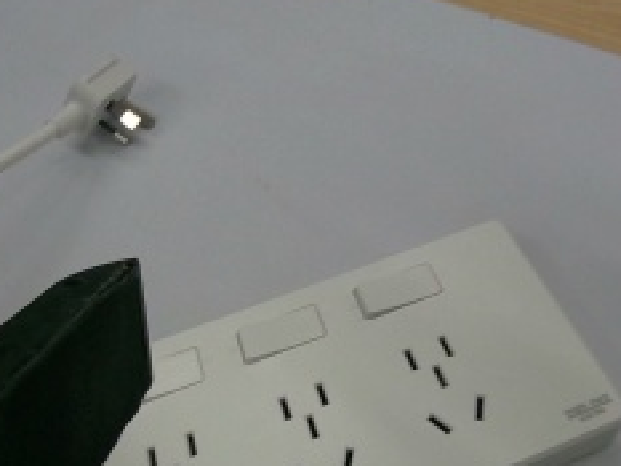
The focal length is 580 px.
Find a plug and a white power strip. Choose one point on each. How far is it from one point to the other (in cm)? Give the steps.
Plug: pixel (99, 91), depth ≈ 28.1 cm
White power strip: pixel (355, 408), depth ≈ 18.4 cm
Offset across the image ≈ 17.7 cm
Depth offset = 28.1 − 18.4 = 9.7 cm
Total distance = √(offset across the image² + depth offset²) = √(17.7² + 9.7²) = 20.2 cm
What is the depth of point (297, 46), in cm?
34.4
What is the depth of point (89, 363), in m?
0.076
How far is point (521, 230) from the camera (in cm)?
24.9
